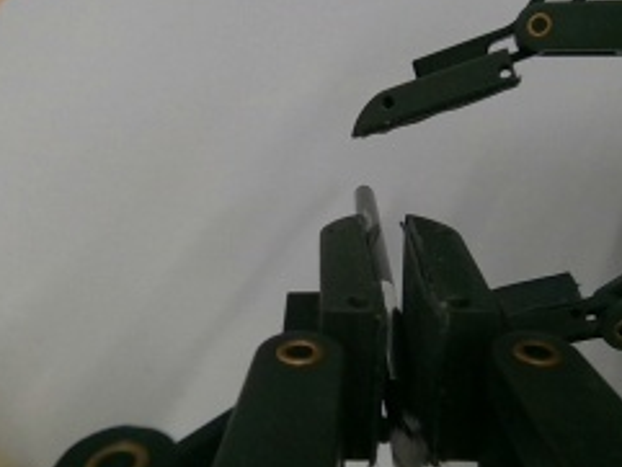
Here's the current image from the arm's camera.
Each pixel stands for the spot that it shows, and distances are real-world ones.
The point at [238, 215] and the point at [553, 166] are 14 cm apart.
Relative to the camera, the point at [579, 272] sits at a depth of 22 cm.
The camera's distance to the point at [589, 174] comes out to 24 cm.
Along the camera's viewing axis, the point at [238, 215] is 25 cm out.
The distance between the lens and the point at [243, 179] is 26 cm.
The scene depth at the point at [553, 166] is 24 cm.
